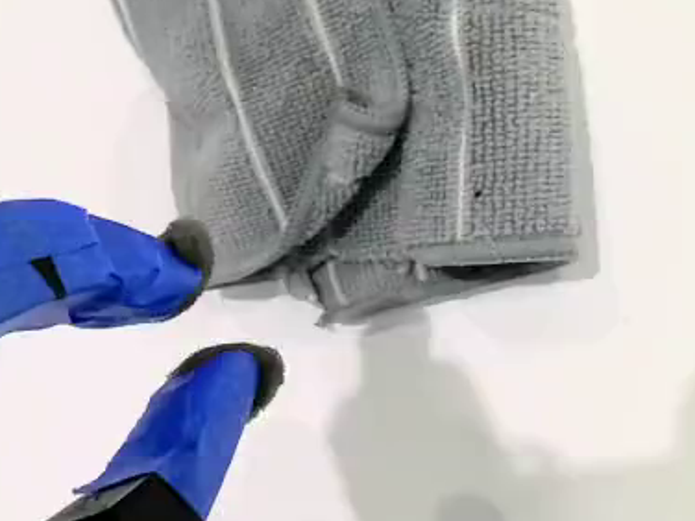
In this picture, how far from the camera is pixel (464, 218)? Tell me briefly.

Pixel (464, 218) has a depth from the camera of 17.1cm.

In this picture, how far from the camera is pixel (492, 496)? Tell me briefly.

Pixel (492, 496) has a depth from the camera of 20.2cm.

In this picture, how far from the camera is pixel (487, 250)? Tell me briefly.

Pixel (487, 250) has a depth from the camera of 17.2cm.

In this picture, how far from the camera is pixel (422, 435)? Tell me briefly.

Pixel (422, 435) has a depth from the camera of 20.6cm.

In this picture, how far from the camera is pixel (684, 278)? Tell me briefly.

Pixel (684, 278) has a depth from the camera of 18.5cm.

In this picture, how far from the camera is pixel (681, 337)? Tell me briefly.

Pixel (681, 337) has a depth from the camera of 18.6cm.

